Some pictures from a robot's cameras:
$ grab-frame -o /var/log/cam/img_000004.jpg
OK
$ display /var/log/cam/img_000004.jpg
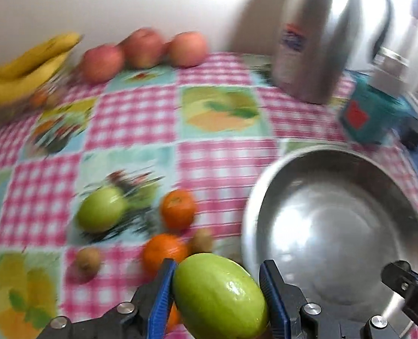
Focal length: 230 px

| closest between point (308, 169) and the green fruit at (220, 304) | The green fruit at (220, 304) |
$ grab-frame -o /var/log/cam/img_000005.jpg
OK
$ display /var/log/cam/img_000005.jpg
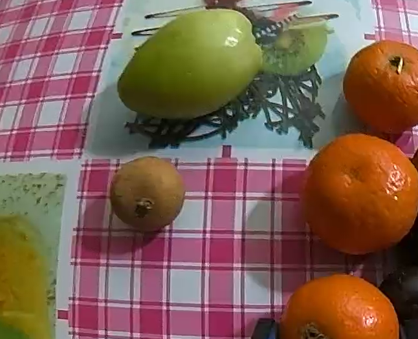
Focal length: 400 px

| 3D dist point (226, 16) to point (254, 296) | 10 centimetres |
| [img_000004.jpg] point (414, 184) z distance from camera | 27 centimetres |
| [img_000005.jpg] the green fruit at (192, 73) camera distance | 14 centimetres |
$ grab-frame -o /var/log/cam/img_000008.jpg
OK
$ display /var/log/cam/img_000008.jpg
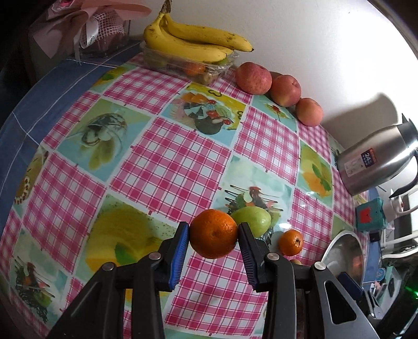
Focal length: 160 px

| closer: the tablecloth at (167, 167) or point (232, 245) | Point (232, 245) |
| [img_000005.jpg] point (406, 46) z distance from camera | 13 centimetres |
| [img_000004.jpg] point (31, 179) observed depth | 25 centimetres |
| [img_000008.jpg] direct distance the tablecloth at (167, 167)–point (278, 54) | 36 centimetres |
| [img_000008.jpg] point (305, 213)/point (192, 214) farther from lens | Point (305, 213) |
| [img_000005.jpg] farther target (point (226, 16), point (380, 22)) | Point (380, 22) |
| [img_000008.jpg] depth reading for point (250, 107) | 28 centimetres |
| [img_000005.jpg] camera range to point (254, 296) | 14 centimetres |
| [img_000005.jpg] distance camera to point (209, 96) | 14 centimetres |
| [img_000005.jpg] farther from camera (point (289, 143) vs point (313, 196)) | Point (289, 143) |
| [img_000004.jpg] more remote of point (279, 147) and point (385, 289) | Point (279, 147) |
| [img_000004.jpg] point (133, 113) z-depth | 31 centimetres |
